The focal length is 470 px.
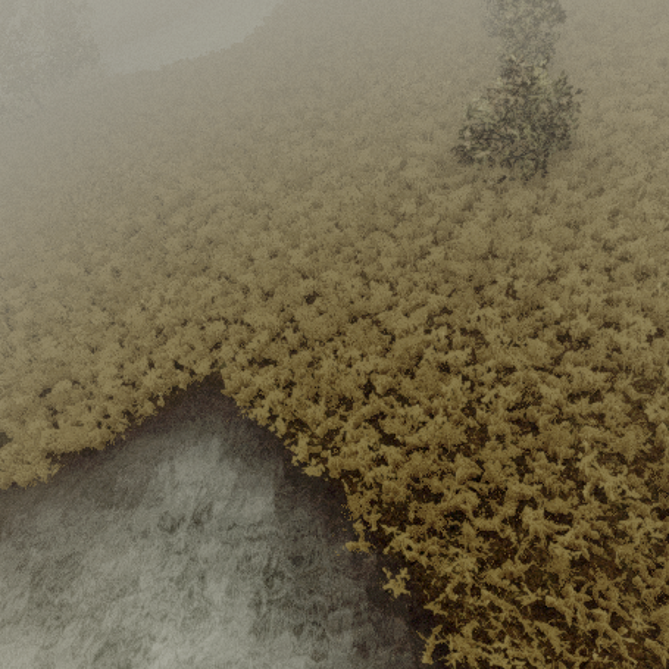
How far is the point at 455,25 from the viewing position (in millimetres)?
25794

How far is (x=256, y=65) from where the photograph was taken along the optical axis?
3022cm

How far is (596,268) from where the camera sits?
1131 cm

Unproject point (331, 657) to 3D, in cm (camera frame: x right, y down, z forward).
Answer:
(-7, 497, 713)

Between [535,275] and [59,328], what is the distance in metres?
13.8

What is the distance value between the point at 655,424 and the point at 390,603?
549 cm

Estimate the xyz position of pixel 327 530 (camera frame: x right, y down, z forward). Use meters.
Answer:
(-0.16, 3.56, 8.49)

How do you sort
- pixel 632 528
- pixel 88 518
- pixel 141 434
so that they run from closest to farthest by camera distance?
pixel 632 528 → pixel 88 518 → pixel 141 434

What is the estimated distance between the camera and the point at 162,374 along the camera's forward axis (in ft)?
39.0

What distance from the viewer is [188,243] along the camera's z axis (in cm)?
1699

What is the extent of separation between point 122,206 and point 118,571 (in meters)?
15.9

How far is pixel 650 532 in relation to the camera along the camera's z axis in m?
7.42

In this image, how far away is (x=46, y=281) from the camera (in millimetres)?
17521

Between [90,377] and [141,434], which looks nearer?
[141,434]

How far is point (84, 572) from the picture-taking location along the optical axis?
29.3 ft

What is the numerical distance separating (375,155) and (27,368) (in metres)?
13.9

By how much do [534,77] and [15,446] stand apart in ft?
52.9

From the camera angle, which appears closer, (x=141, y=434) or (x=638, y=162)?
(x=141, y=434)

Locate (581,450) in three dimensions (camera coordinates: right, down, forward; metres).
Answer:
(4.25, 2.03, 8.54)

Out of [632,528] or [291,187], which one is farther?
[291,187]

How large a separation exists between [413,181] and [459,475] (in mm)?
10516

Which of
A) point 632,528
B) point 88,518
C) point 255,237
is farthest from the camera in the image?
point 255,237
